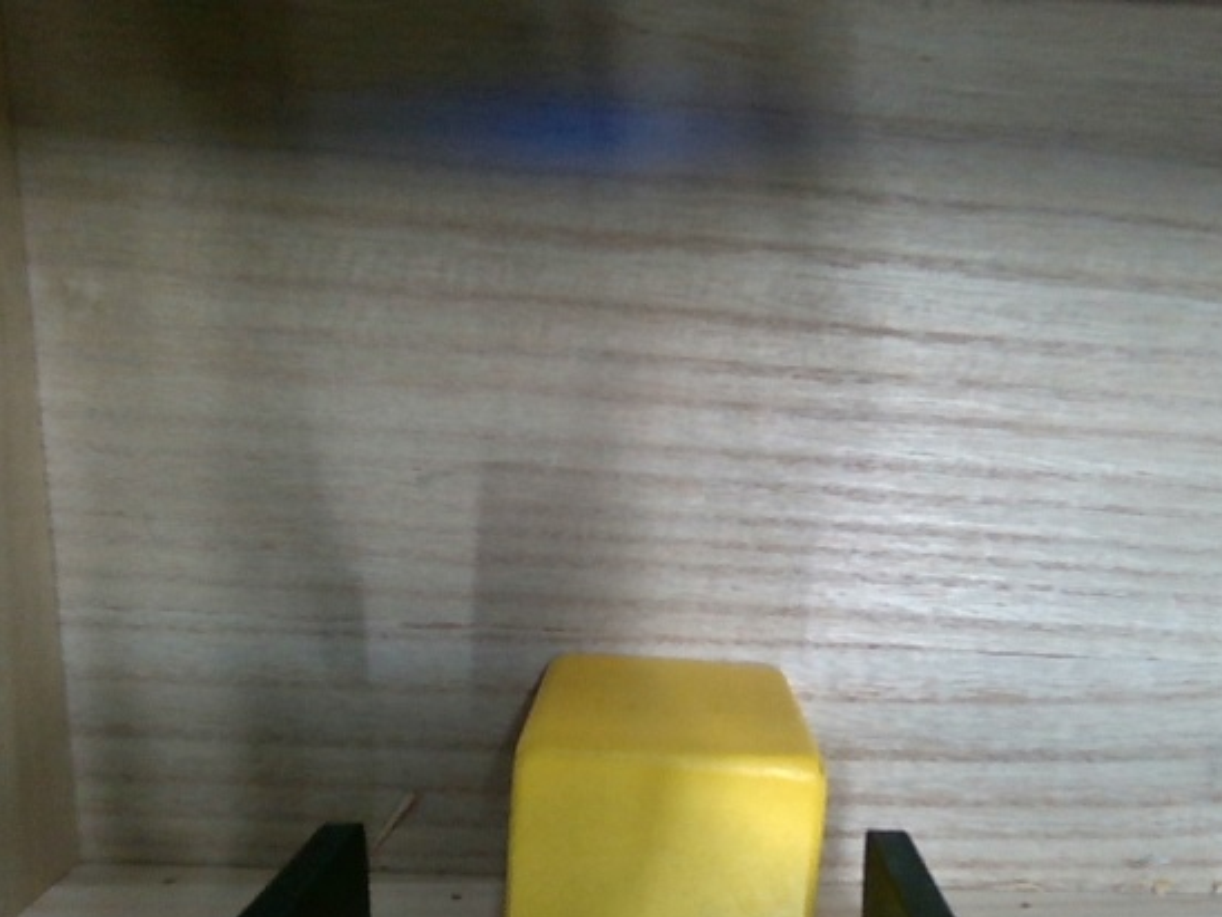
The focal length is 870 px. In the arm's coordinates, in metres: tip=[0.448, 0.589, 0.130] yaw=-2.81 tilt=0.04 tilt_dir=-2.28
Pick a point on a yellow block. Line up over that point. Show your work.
Yellow block: pixel (667, 782)
Spot straight below the gripper: (624, 853)
Gap right in the image ≈ 0.008 m
Gap up in the image ≈ 0.025 m
Image right, in the arm's axes = (cos(yaw), sin(yaw)) = (cos(-2.81), sin(-2.81)) = (-0.946, -0.326)
Image up, in the arm's axes = (-sin(yaw), cos(yaw)) = (0.326, -0.946)
Move = gap right × image right + gap up × image up = 0.008 × (-0.946, -0.326) + 0.025 × (0.326, -0.946) = (0.001, -0.026) m
Target = tip + move = (0.448, 0.589) + (0.001, -0.026) = (0.449, 0.563) m
Length of the move = √(0.001² + (-0.026)²) = 0.026 m
Lined up before moving (within 0.02 m)? 0.026 ≥ 0.02, so no
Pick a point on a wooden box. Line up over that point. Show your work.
Wooden box: pixel (915, 355)
Spot straight below the gripper: (624, 853)
Gap right in the image ≈ 0.059 m
Gap up in the image ≈ 0.094 m
Image right, in the arm's axes = (cos(yaw), sin(yaw)) = (cos(-2.81), sin(-2.81)) = (-0.946, -0.326)
Image up, in the arm's axes = (-sin(yaw), cos(yaw)) = (0.326, -0.946)
Move = gap right × image right + gap up × image up = 0.059 × (-0.946, -0.326) + 0.094 × (0.326, -0.946) = (-0.025, -0.108) m
Target = tip + move = (0.448, 0.589) + (-0.025, -0.108) = (0.423, 0.481) m
Length of the move = √((-0.025)² + (-0.108)²) = 0.111 m
Lined up before moving (within 0.02 m)? 0.111 ≥ 0.02, so no
